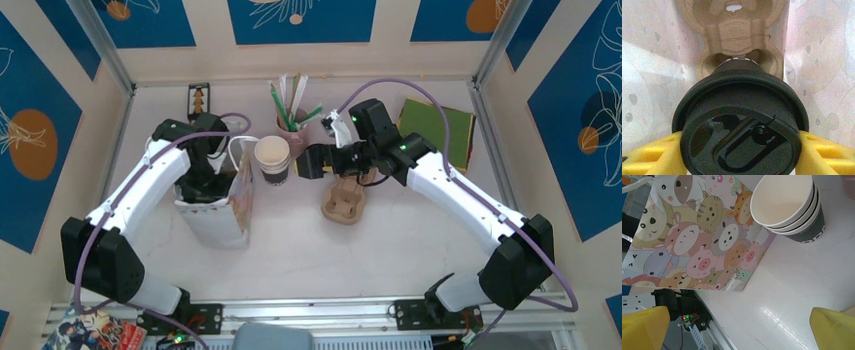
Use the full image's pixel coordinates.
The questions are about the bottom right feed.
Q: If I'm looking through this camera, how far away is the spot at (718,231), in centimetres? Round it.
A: ~23 cm
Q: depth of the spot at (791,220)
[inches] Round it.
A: ~7 in
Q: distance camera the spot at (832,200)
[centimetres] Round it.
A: ~28 cm
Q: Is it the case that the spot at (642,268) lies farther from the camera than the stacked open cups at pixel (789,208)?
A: no
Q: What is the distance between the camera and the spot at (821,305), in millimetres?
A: ~258 mm
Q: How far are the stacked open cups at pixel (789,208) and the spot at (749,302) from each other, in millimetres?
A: ~237 mm
